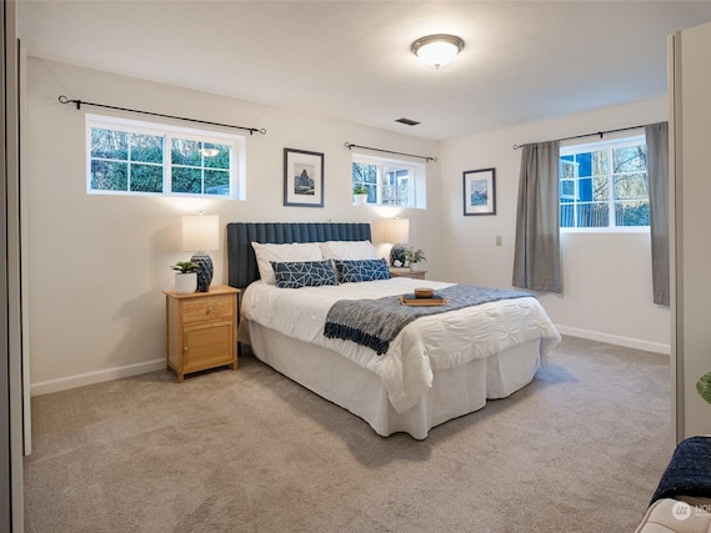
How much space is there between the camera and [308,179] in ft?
14.6

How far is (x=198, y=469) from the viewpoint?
2054 millimetres

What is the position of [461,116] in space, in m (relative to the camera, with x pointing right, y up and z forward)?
(1.19, 1.67, 4.54)

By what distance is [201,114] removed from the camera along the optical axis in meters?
3.75

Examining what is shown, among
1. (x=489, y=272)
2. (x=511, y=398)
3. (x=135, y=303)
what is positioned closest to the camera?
(x=511, y=398)

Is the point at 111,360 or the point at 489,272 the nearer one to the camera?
the point at 111,360

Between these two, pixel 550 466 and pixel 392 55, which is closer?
pixel 550 466

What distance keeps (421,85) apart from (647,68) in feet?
5.81

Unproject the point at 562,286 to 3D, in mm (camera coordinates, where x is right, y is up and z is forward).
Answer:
(2371, -227, 4625)

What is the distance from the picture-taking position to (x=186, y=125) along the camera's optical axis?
144 inches

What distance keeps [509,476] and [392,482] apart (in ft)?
1.86

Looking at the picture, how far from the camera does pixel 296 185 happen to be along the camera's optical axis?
14.3 feet

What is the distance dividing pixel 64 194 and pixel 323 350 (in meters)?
2.29

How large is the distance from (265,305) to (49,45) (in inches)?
93.0

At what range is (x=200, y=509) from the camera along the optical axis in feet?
5.76

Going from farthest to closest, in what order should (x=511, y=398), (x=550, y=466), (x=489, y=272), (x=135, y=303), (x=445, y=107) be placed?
(x=489, y=272)
(x=445, y=107)
(x=135, y=303)
(x=511, y=398)
(x=550, y=466)

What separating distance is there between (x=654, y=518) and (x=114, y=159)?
408cm

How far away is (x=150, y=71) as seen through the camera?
3.31 meters

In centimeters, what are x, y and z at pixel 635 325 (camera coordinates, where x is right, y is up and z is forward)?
(285, -60, 410)

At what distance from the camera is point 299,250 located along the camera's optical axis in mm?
3994

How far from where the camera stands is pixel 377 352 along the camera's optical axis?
2.32m

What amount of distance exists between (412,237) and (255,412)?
3442 mm

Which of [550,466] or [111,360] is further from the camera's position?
[111,360]
